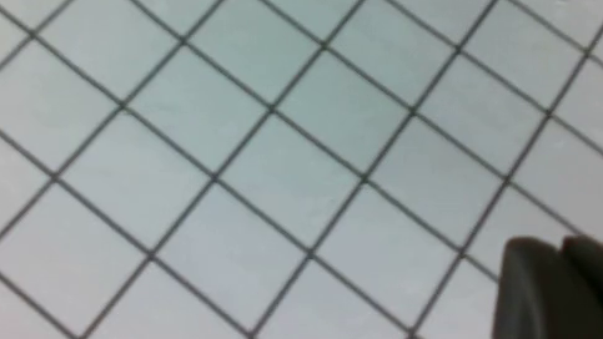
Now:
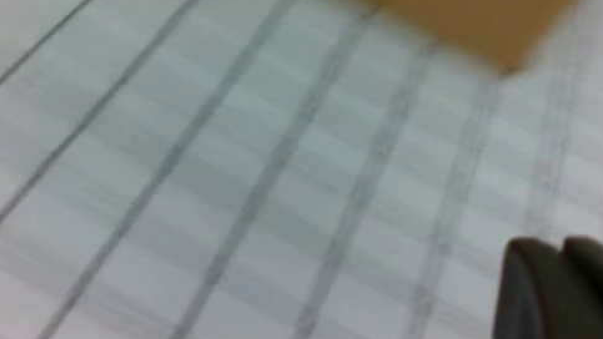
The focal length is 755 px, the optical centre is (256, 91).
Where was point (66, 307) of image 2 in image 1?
[251, 132]
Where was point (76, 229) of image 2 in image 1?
[268, 54]
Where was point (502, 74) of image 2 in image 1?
out of view
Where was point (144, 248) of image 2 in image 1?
[333, 84]
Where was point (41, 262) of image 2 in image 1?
[231, 83]
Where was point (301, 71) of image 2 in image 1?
out of view
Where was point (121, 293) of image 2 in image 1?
[305, 127]
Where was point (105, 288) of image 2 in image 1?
[290, 120]
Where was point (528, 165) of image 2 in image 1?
out of view
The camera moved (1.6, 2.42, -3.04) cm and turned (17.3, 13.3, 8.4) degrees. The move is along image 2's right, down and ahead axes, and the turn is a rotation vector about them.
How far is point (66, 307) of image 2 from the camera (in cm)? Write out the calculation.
Match in image 1: (251, 132)
Lens distortion: small
Without the rotation = (251, 132) rotated by (-17.3, -13.3, -8.4) degrees = (90, 391)
Shift in y = 391 - 307 = 84 px
Pixels from centre = 391 - 91 = 300 px
Depth = (focal length * move down - pixels from centre * move ahead) / shift = (755 * 2.42 - 300 * (-3.04)) / 84 = (1827.1 - (-912)) / 84 = 2739.1 / 84 = 32.6 cm
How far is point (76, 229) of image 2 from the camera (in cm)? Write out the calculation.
Match in image 1: (268, 54)
Lens distortion: small
Without the rotation = (268, 54) rotated by (-17.3, -13.3, -8.4) degrees = (99, 300)
Shift in y = 300 - 229 = 71 px
Pixels from centre = 300 - 91 = 209 px
Depth = (focal length * move down - pixels from centre * move ahead) / shift = (755 * 2.42 - 209 * (-3.04)) / 71 = (1827.1 - (-635.36)) / 71 = 2462.46 / 71 = 34.7 cm
